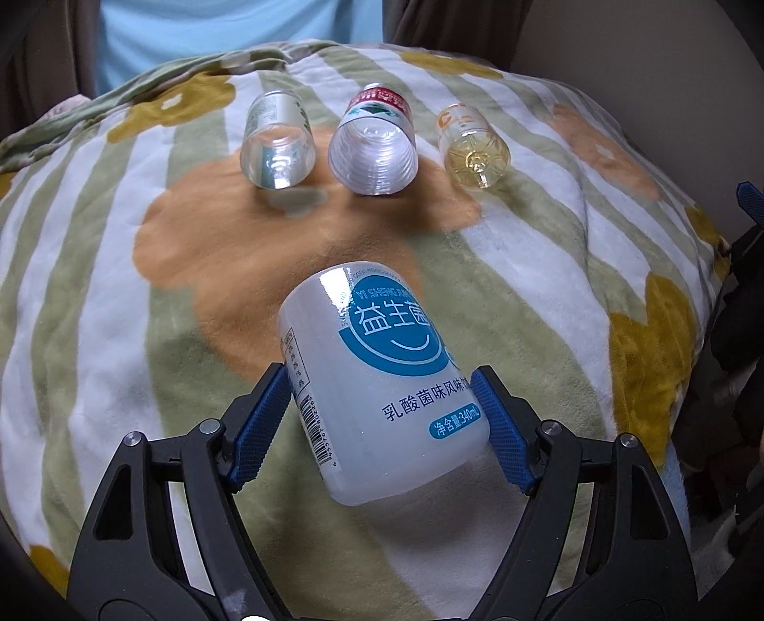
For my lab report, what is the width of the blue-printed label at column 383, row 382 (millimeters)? 53mm.
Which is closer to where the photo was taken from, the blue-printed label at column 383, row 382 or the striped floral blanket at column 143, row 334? The blue-printed label.
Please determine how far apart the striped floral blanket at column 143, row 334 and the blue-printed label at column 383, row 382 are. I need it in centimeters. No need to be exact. 15cm.
